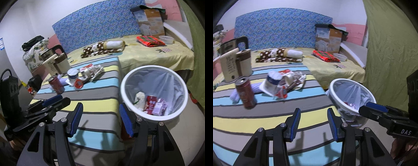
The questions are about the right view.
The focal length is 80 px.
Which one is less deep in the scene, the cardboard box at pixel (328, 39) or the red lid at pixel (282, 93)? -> The red lid
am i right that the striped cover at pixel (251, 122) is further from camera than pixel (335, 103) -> No
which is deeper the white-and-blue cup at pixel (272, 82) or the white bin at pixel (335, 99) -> The white bin
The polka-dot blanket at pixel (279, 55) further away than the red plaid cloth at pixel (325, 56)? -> No
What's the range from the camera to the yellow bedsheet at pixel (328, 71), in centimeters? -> Roughly 69.6 centimeters
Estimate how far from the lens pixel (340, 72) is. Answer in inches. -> Roughly 29.3 inches
